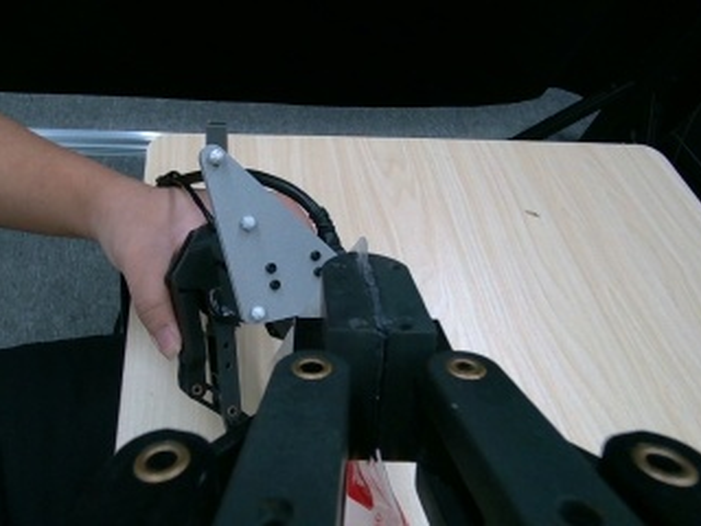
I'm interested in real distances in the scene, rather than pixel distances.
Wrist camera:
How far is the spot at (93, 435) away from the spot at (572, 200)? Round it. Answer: 51 cm
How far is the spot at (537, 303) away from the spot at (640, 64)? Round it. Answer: 123 cm
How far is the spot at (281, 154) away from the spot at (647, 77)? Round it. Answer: 124 cm
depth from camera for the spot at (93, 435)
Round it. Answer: 36 cm
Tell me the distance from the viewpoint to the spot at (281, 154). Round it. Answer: 48 cm
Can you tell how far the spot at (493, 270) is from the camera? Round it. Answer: 44 cm
